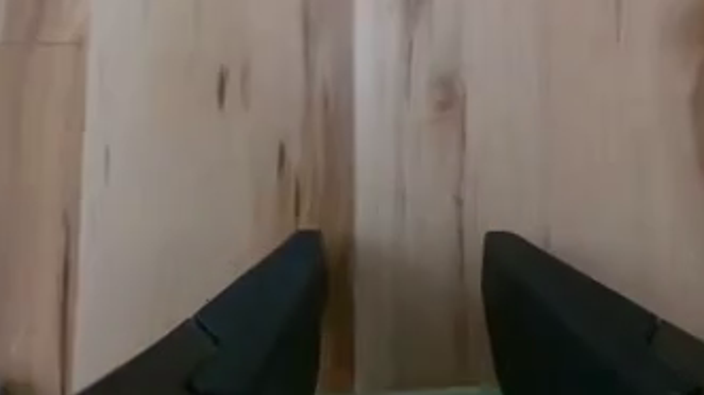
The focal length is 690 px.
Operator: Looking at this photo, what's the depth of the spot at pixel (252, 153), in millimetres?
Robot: I'd say 102 mm.
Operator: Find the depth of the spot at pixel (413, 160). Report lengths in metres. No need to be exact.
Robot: 0.10 m from the camera.
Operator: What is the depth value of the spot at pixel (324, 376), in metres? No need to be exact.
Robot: 0.10 m, roughly.
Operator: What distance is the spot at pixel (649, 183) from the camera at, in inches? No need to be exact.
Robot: Looks like 4 in.
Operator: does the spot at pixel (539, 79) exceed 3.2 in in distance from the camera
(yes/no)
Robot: yes
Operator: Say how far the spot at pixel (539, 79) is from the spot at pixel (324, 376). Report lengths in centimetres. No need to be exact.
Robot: It comes to 5 cm.
